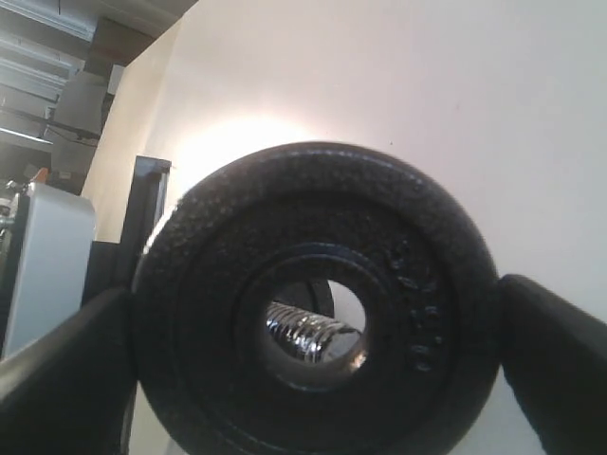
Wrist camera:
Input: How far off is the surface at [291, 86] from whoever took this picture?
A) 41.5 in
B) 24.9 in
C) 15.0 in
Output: C
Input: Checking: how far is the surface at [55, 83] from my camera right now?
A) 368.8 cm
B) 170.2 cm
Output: A
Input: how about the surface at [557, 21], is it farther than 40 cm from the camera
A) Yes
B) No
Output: B
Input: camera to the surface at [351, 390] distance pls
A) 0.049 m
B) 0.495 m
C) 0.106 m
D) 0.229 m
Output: C
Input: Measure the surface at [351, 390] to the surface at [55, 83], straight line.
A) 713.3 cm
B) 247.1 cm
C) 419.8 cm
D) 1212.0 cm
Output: C
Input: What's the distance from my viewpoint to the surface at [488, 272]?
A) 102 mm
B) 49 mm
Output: A
